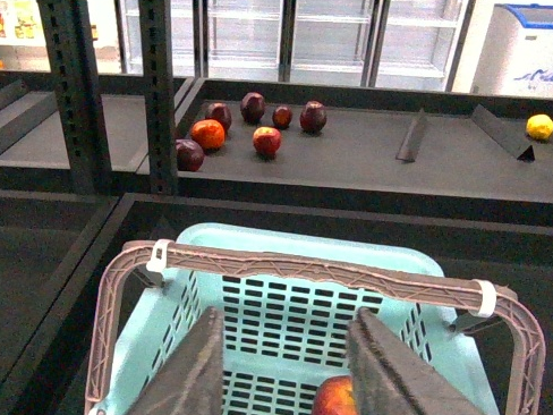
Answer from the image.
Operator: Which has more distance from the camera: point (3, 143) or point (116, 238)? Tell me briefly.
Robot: Point (3, 143).
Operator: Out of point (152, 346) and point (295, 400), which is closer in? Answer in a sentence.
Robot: Point (152, 346) sits closer.
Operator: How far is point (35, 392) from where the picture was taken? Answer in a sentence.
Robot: The camera is 0.477 m from point (35, 392).
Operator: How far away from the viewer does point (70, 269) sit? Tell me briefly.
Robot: 0.636 m.
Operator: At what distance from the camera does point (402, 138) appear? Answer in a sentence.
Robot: It's 1.405 m away.
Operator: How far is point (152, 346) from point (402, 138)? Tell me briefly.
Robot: approx 1.172 m
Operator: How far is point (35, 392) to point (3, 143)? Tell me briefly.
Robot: approx 0.930 m
